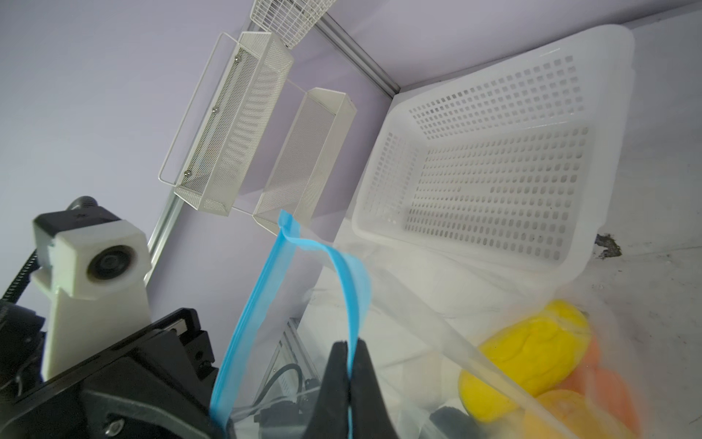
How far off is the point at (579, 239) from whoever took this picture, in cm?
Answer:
Close to 21.1 cm.
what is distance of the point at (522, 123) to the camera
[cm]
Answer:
Maybe 37.7 cm.
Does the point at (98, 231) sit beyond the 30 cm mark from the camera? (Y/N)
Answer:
N
